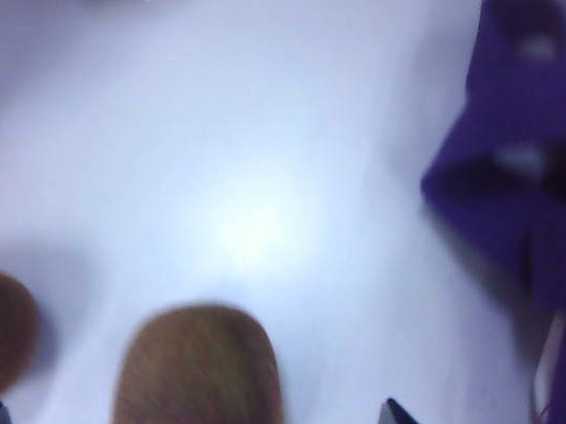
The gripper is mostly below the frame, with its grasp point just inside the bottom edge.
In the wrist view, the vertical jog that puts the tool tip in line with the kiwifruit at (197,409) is 47 mm down.
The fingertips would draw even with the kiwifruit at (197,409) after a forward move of 35 mm.
